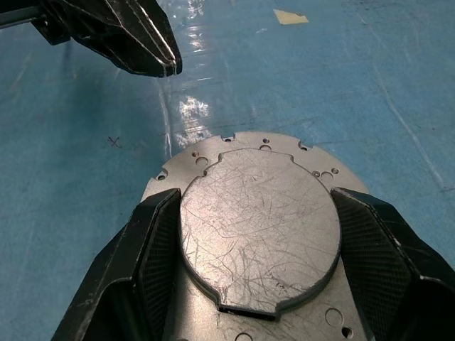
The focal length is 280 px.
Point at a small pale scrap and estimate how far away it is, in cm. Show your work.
Pixel: (286, 18)
Opposite edges: (277, 16), (307, 22)
Size in pixels = sqrt((307 - 277)^2 + (22 - 16)^2) = 31 px
Physical size: about 2.8 cm
Distance = focal length * physical size / size in pixels = 280 * 2.8 / 31 = 25.3 cm
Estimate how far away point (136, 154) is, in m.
0.168
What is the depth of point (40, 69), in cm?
22.3
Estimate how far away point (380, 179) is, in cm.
15.1
